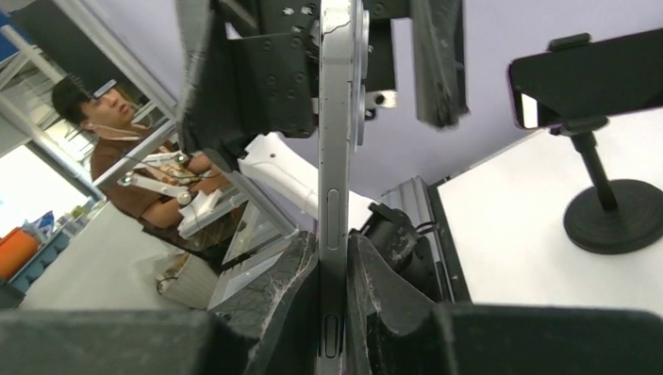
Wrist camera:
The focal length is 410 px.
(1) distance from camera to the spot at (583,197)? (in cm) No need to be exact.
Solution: 51 cm
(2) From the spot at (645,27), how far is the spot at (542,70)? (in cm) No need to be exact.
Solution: 45 cm
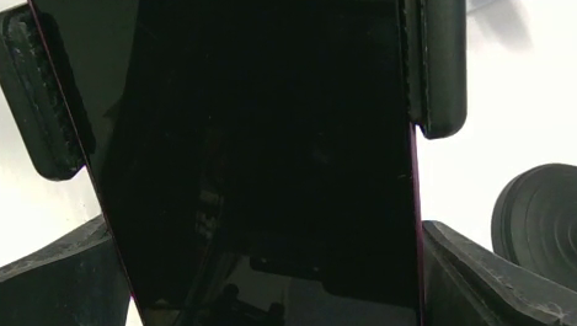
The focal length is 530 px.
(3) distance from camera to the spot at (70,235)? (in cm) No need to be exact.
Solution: 13 cm
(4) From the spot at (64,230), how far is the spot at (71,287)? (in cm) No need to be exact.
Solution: 21 cm
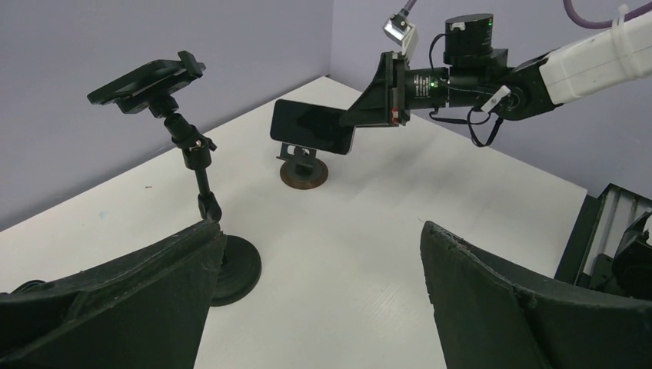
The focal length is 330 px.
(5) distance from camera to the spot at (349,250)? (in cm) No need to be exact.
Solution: 53 cm
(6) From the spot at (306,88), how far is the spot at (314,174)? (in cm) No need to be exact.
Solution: 37 cm
